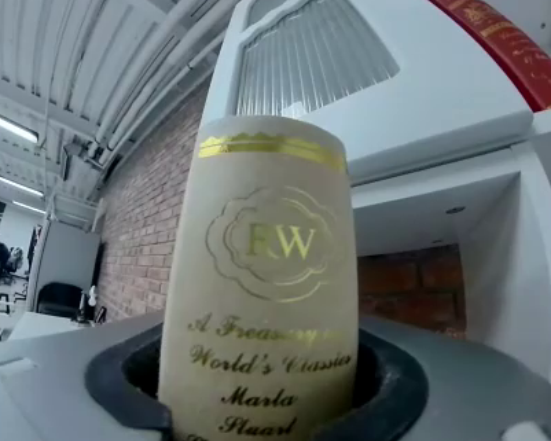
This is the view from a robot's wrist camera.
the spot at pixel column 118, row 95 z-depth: 1.26 meters
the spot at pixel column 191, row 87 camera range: 1.37 meters
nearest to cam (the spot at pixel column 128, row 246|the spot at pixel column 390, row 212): the spot at pixel column 390, row 212
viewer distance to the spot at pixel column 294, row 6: 0.22 meters
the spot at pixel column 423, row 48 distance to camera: 0.10 meters
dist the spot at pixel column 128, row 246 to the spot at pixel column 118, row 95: 1.26 meters
